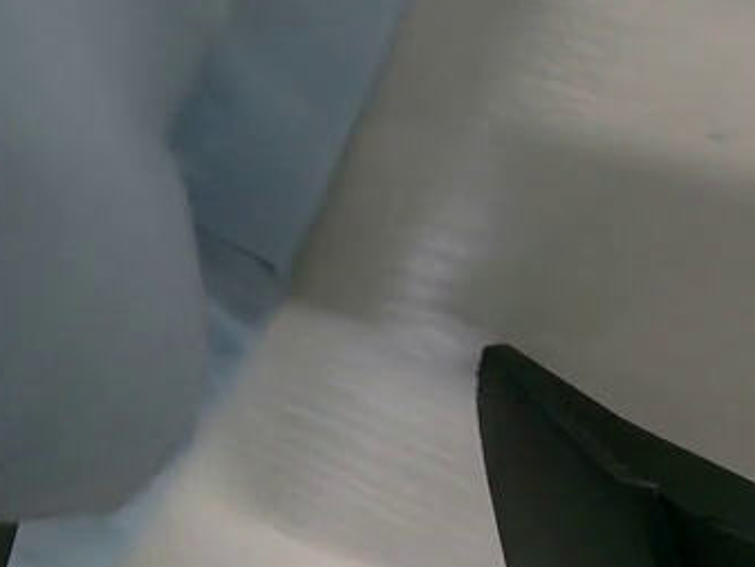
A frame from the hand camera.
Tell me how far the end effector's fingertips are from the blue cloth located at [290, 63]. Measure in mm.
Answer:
50 mm.
